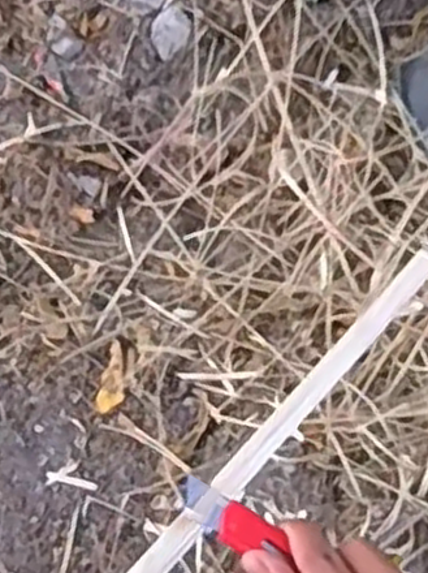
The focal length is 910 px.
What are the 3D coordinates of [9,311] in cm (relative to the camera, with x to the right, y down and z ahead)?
(-20.7, 2.6, 92.1)

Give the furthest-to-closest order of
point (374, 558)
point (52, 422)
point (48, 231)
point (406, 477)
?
point (48, 231)
point (52, 422)
point (406, 477)
point (374, 558)

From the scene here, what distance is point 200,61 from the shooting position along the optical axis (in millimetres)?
1005

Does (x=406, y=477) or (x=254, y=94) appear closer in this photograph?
(x=406, y=477)

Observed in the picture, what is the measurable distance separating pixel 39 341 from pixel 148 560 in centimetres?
50.5

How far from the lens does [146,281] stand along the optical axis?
0.938 metres

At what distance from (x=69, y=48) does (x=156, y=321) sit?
0.317m

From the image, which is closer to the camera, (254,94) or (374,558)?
(374,558)

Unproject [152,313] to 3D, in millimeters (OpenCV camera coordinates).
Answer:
(-62, 28, 924)

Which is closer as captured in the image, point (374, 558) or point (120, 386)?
point (374, 558)

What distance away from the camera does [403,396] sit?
88.1 centimetres

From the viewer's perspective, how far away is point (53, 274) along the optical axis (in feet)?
3.088

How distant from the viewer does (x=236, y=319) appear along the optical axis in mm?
920

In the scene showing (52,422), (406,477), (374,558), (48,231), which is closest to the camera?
(374,558)

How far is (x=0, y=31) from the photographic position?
1.017 m

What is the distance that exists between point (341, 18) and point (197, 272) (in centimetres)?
30.7

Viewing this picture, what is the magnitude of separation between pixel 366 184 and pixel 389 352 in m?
0.172

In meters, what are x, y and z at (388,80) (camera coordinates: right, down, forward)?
(0.180, -0.211, 1.004)

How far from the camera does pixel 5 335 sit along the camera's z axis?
2.979ft

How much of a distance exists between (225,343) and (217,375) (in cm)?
3.4

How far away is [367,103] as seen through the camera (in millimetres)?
993

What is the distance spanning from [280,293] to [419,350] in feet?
0.483

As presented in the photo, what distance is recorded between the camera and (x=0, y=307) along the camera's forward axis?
3.020 ft
